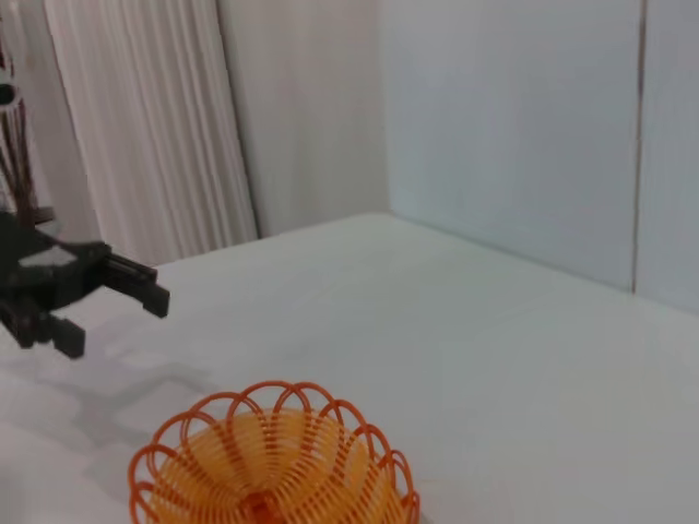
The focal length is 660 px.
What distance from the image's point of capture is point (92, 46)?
1.595 metres

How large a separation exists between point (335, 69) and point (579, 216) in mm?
729

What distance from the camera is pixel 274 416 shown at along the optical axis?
39.4 cm

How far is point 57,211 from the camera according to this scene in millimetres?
2137

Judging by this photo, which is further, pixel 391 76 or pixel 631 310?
pixel 391 76

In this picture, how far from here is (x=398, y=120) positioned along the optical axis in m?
0.845

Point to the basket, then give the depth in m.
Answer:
[273,463], 0.382 m

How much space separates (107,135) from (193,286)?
110.6cm

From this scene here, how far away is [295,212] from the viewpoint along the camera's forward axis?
1614 millimetres

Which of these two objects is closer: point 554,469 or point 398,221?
point 554,469

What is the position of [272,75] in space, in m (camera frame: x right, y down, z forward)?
(-0.190, -0.425, 1.502)

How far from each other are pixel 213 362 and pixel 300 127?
3.187ft

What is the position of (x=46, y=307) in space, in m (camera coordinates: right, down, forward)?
(-0.188, 0.027, 0.405)

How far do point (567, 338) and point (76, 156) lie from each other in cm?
151.7

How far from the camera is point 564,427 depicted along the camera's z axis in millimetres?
407

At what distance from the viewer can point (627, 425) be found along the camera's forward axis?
0.402 metres

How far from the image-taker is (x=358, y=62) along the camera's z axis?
3.786 feet

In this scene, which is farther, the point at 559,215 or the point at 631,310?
the point at 559,215
